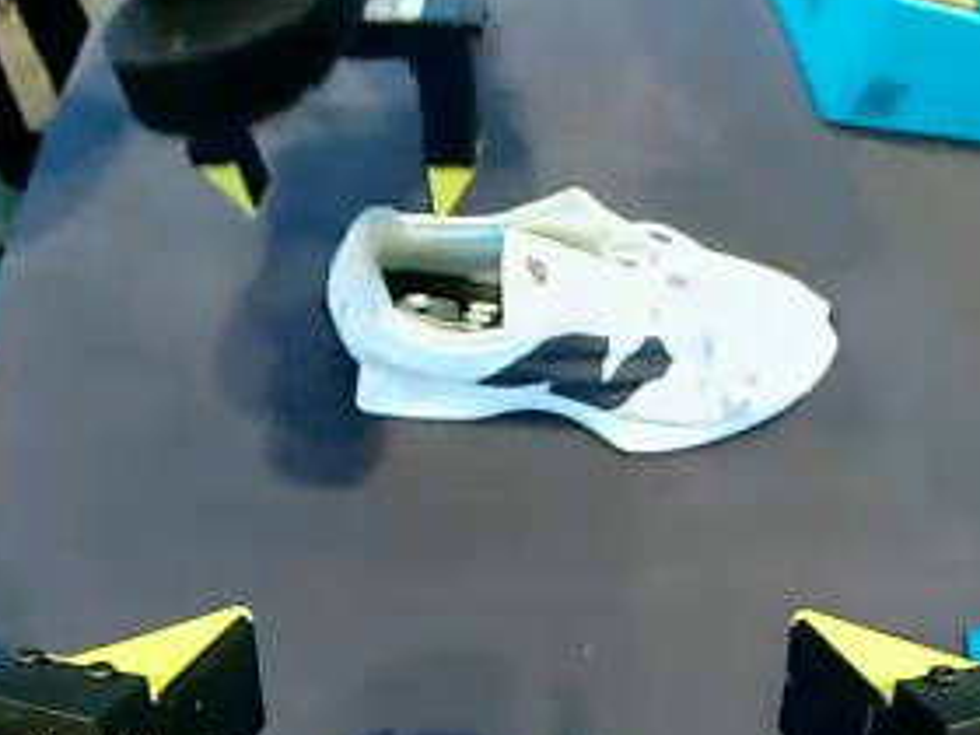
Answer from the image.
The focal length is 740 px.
Query: What's the distance to the white sneaker seen at column 589, row 316 from the camera position?
Result: roughly 35.3 centimeters
Query: Measured side to side, is the white sneaker seen at column 589, row 316 larger than 6 centimeters?
Result: yep
